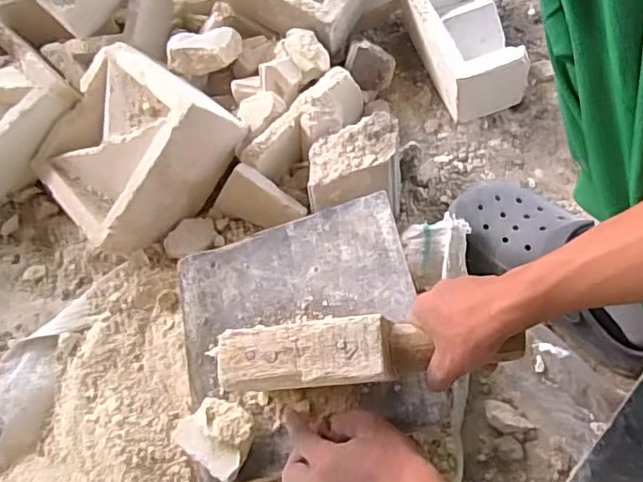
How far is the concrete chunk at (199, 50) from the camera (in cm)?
76.8
